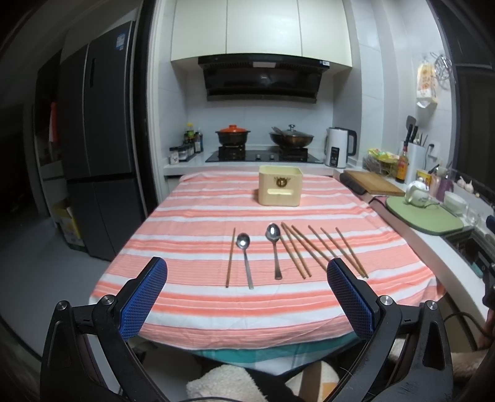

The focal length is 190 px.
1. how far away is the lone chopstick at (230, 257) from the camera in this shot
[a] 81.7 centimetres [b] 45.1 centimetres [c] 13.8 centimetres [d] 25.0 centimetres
b
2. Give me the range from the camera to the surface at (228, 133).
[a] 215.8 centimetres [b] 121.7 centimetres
b
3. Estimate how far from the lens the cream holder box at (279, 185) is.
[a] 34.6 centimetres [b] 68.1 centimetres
b
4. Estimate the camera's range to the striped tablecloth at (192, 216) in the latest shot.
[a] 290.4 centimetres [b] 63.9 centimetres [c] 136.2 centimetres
b
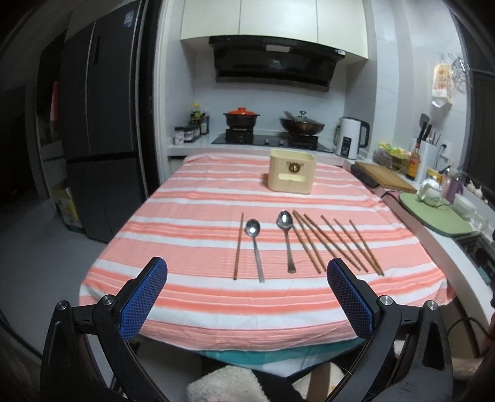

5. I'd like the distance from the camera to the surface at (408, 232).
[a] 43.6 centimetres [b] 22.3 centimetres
a
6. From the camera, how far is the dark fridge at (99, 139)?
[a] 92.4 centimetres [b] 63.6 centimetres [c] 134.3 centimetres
a
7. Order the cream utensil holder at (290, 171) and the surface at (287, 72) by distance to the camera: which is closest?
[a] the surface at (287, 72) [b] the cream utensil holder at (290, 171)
b
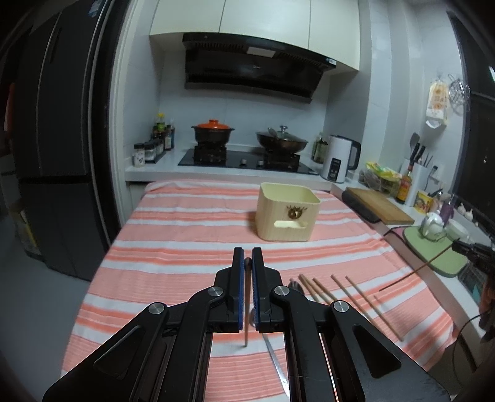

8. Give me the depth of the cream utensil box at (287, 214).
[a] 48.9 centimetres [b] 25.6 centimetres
a
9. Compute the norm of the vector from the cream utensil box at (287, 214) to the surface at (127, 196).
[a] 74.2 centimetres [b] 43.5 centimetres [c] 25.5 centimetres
a
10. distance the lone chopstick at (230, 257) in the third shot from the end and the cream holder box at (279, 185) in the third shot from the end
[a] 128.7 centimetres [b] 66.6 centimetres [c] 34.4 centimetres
c
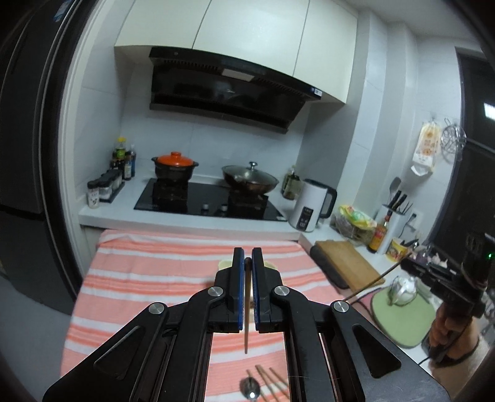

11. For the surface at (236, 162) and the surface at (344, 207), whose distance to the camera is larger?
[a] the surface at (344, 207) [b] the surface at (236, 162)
b
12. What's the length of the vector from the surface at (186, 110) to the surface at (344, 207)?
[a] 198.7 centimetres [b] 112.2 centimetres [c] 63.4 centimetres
b
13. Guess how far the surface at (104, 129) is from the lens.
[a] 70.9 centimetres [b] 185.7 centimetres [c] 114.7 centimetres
a
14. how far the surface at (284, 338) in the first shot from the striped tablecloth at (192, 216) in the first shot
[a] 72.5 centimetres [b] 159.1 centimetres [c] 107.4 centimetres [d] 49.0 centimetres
d
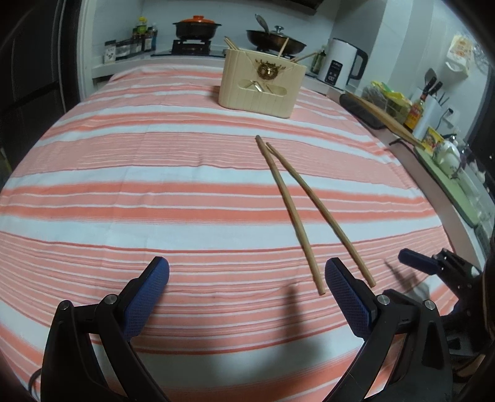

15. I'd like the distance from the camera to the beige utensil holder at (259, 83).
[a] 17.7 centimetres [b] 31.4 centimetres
b
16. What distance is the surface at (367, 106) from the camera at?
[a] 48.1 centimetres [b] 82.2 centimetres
a
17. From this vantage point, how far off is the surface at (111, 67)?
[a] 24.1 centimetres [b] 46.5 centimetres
b
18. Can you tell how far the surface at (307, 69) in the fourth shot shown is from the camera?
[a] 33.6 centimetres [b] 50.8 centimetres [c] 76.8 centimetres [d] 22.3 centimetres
c
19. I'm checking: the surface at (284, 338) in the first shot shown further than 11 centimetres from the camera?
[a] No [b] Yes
b
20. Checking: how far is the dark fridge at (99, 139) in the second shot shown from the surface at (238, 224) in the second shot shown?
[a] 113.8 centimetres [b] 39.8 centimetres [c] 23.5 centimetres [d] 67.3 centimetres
a
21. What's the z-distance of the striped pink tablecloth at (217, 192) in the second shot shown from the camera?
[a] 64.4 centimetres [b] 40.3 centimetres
a
